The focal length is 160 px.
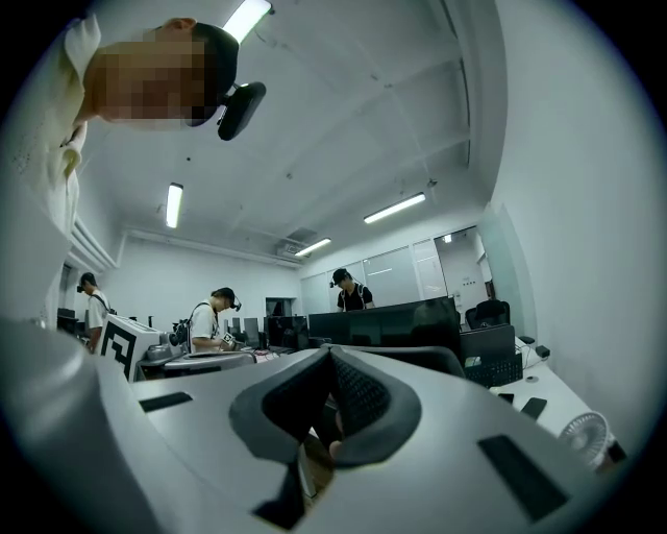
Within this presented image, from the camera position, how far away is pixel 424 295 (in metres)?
2.69

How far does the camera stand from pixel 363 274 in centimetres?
360.4

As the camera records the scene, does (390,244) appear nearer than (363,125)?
No

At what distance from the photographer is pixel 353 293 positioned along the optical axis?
1823 mm

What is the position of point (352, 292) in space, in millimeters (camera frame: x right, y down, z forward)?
(226, 301, 1827)

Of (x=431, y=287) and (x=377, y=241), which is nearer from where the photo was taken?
(x=431, y=287)

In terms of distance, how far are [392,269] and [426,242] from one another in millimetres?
885

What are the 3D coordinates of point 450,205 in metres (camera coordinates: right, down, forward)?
(2.310, -1.204, 2.568)

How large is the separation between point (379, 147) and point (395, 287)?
8.497 feet

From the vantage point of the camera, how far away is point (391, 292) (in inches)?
122.95

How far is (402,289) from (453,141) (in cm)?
283.1

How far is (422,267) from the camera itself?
9.177ft

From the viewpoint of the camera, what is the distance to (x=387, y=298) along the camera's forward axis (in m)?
3.15

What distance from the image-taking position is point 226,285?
3553mm

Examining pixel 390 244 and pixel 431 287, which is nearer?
pixel 431 287

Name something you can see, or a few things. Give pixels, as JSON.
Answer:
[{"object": "backrest", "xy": [443, 361]}]

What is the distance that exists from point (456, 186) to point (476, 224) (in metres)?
0.92

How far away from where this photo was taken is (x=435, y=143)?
192.5 centimetres
